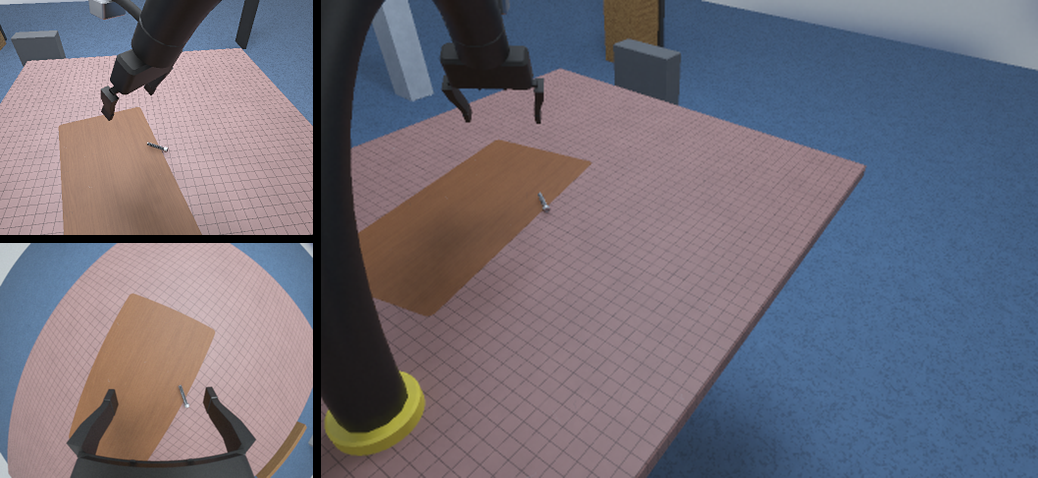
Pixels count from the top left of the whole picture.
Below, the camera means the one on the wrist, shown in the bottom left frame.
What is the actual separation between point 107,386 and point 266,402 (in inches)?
16.30

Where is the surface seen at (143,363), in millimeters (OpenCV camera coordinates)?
(-28, 7, 297)

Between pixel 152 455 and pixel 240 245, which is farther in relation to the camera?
pixel 240 245

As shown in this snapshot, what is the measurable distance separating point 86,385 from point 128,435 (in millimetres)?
157

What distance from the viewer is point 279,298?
0.925 ft

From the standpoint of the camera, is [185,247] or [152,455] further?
[185,247]

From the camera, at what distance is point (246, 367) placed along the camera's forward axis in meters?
0.282

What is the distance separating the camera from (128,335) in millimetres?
302

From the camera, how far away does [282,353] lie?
0.903 feet

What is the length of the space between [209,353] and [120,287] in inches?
10.72

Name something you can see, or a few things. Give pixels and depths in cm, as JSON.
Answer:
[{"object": "bolt", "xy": [184, 397], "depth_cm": 27.9}]

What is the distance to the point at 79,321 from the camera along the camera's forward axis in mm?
313

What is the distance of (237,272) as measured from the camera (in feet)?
0.964

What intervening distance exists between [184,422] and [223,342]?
0.203 meters

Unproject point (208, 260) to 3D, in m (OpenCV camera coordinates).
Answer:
(0.148, -0.286, 0.301)

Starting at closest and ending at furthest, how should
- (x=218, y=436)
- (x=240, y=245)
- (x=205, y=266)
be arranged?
(x=218, y=436) → (x=205, y=266) → (x=240, y=245)

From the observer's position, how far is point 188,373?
290 mm

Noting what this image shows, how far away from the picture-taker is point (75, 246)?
1249mm
